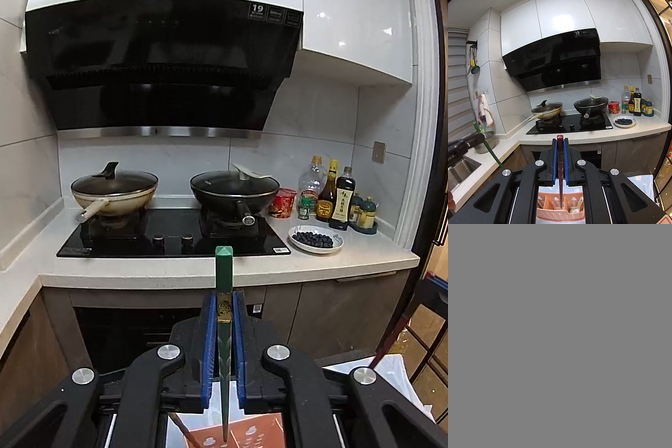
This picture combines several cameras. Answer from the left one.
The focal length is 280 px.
<question>Say the depth of the white counter at [314, 264]. I need it in inches. Roughly is fine. Don't use digits.</question>
<answer>Thirty-three inches.</answer>
<question>I'm trying to figure out if the blue dotted cloth at [401, 373] or the surface at [199, 94] is closer to the camera. Which?</question>
<answer>The blue dotted cloth at [401, 373].</answer>
<question>I'm wondering how far the blue dotted cloth at [401, 373] is from the white counter at [314, 264]. I need it in inches. Roughly is fine. Don't use digits.</question>
<answer>Seventeen inches.</answer>
